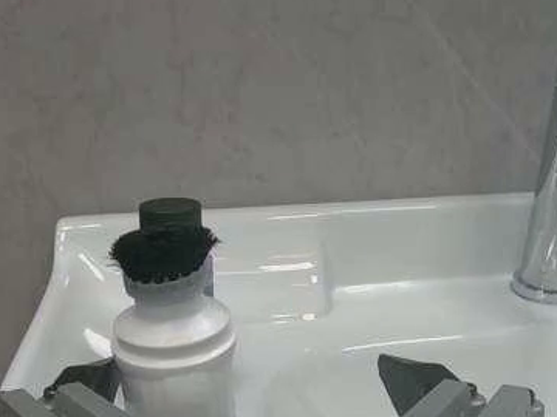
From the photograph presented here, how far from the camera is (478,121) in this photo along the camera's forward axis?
544mm

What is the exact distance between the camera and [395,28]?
50.9cm

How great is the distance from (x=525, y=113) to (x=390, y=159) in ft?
0.405

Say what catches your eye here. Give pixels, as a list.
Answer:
- white bottle (172, 346)

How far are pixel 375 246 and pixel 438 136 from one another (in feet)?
0.359

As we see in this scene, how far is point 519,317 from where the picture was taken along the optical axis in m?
0.484

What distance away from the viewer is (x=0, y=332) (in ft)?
1.686

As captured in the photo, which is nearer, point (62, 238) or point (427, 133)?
point (62, 238)

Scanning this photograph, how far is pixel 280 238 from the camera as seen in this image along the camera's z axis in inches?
19.86

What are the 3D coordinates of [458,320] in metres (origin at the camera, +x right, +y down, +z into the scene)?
(0.137, 0.086, 0.478)

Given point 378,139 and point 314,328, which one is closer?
point 314,328

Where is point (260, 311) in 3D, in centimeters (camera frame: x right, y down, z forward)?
(-1.3, 8.0, 47.1)

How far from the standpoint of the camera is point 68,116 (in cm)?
47.8

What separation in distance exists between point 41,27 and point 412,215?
33.5cm

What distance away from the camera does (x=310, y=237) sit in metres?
0.510

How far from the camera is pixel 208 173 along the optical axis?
510 mm

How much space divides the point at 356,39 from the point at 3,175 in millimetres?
305
